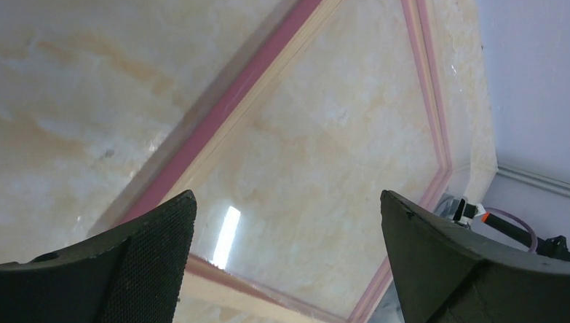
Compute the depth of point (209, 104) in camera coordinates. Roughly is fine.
about 0.20 m
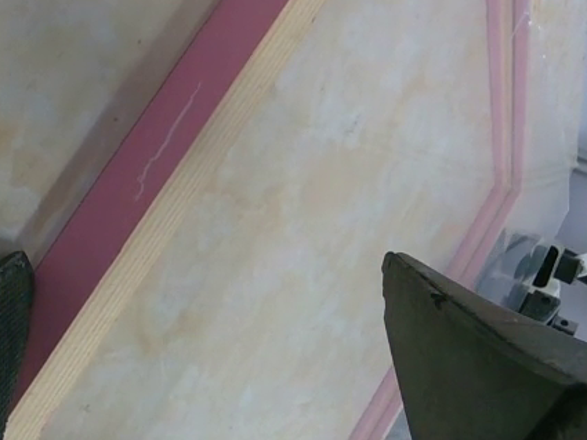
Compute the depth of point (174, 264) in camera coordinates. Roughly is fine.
about 0.20 m
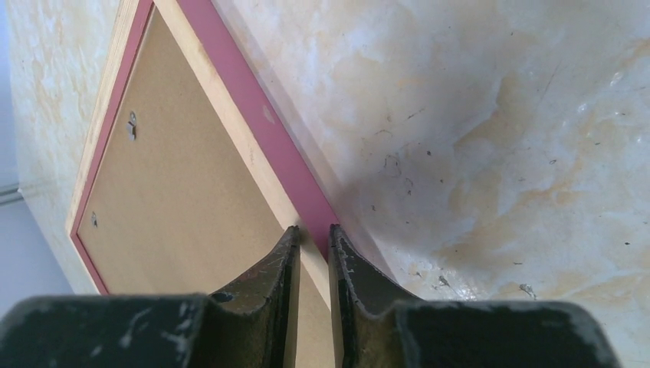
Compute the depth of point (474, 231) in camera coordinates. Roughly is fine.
about 0.12 m
